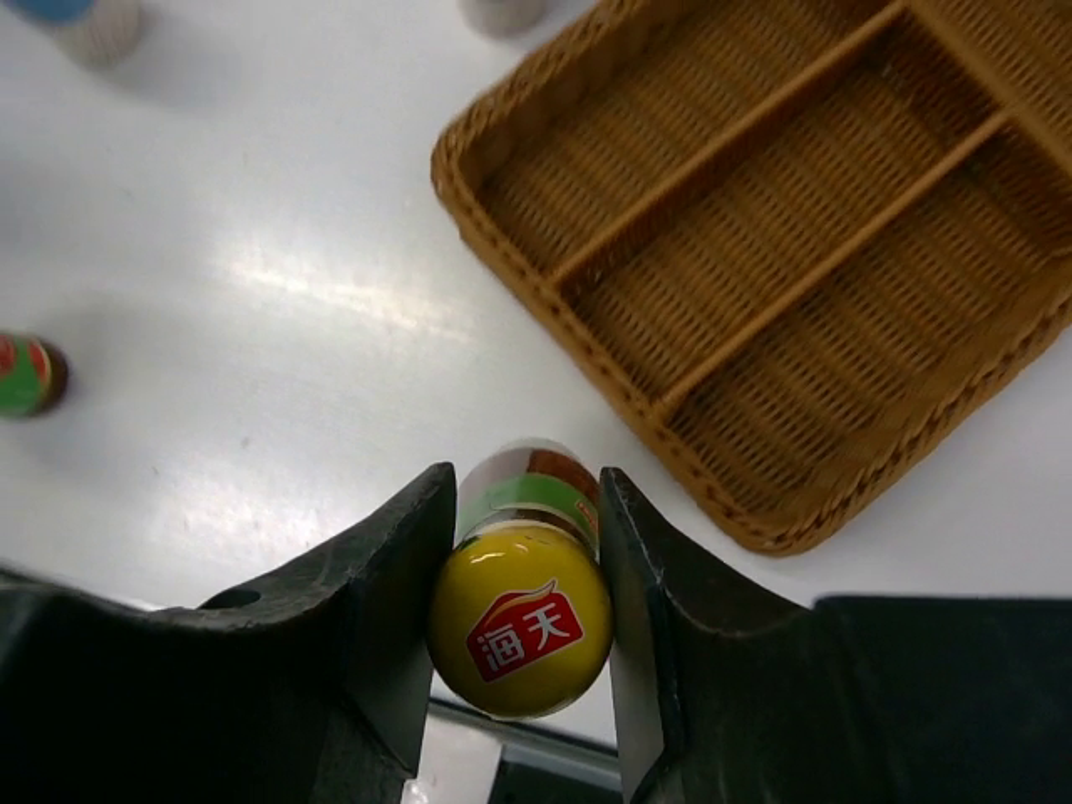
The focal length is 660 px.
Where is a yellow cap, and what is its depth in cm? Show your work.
Location: (520, 620)
Edge pixels: (489, 533), (548, 712)
Size in pixels = √((548 - 489)² + (712 - 533)²) = 188 px
Physical size ≈ 3.2 cm
Depth = focal length × physical size / size in pixels = 660 × 3.2 / 188 = 11.2 cm
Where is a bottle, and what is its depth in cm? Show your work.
Location: (30, 364)
Edge pixels: (34, 339), (34, 412)
Size in pixels = 412 - 339 = 73 px
Physical size ≈ 4.3 cm
Depth = focal length × physical size / size in pixels = 660 × 4.3 / 73 = 38.9 cm
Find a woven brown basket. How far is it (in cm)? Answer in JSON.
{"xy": [783, 216], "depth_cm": 40.0}
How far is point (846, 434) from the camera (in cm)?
38.8
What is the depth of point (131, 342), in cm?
40.5
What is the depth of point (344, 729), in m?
0.073
